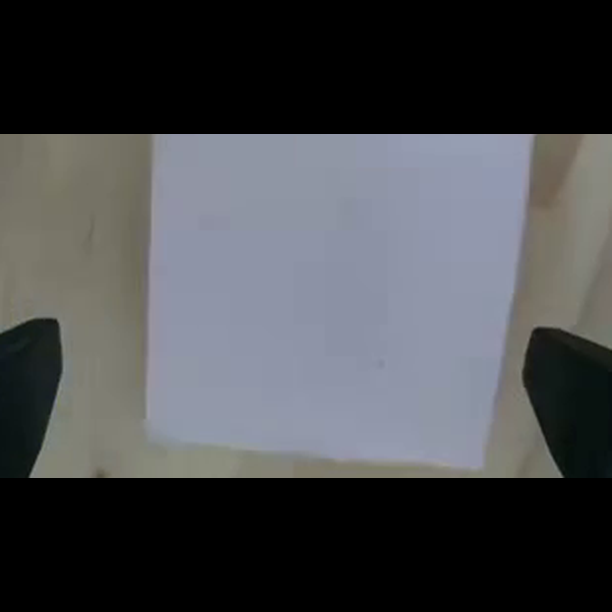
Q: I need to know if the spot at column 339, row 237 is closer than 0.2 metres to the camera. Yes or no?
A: Yes
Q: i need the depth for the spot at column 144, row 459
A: 0.156 metres
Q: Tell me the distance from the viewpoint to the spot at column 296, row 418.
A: 0.153 metres
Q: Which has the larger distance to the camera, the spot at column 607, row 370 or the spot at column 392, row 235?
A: The spot at column 392, row 235
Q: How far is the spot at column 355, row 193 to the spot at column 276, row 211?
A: 0.017 metres
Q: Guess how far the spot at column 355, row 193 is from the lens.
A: 0.137 metres
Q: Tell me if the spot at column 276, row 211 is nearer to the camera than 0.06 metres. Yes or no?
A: No
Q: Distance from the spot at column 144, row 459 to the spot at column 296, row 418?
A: 0.039 metres
